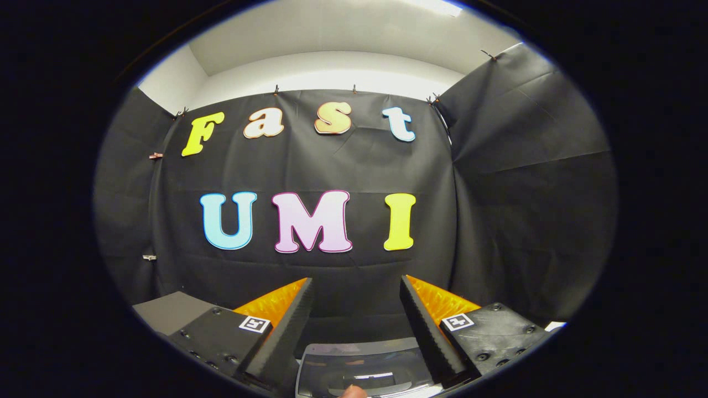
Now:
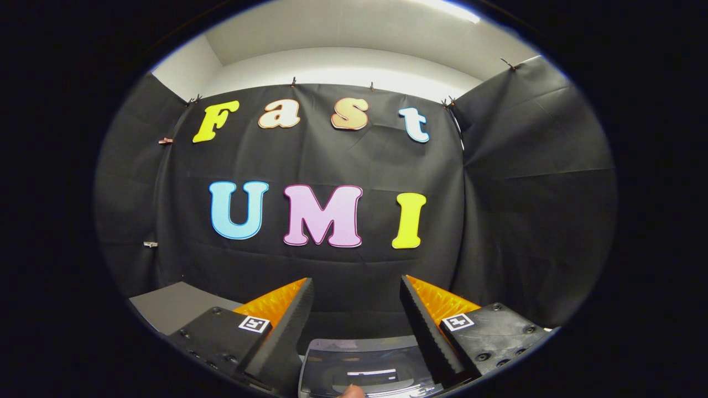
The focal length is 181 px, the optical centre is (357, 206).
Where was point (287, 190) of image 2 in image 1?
[275, 198]
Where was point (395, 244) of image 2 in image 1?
[387, 246]
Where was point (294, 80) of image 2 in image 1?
[277, 88]
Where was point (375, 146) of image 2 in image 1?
[360, 148]
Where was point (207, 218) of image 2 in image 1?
[200, 230]
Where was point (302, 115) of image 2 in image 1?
[286, 122]
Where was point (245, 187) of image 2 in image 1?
[234, 198]
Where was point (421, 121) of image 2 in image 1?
[406, 120]
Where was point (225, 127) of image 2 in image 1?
[212, 140]
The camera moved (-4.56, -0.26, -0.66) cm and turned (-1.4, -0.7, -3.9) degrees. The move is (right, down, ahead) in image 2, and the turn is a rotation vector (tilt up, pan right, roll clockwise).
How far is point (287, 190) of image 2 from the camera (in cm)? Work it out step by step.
In image 1: (275, 198)
Lens distortion: small
Without the rotation = (275, 198) rotated by (1.4, 0.7, 3.9) degrees = (278, 188)
Shift in x = 278 - 287 = -9 px, too small to triangulate
Estimated depth ≈ 79.5 cm
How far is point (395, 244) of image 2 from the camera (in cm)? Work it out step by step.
In image 1: (387, 246)
Lens distortion: too large to triangulate
Estimated depth ≈ 84.0 cm
